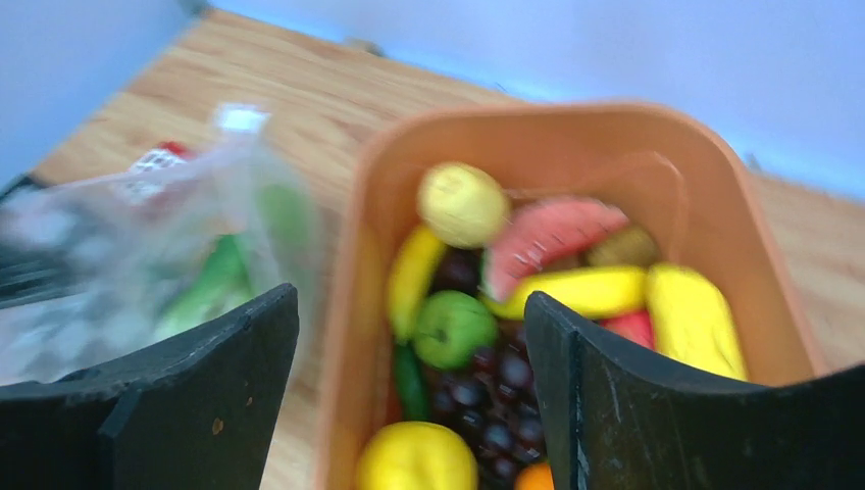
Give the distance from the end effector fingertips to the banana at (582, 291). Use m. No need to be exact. 0.24
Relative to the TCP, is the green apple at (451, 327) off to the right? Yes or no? yes
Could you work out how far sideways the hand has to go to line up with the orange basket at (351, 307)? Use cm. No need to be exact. left by 5
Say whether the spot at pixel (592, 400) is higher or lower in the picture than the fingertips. lower
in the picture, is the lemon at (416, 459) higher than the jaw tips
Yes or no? no
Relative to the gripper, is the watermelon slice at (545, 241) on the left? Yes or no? no
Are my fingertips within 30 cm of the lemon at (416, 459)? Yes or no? yes
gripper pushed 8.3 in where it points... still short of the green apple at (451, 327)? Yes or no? no
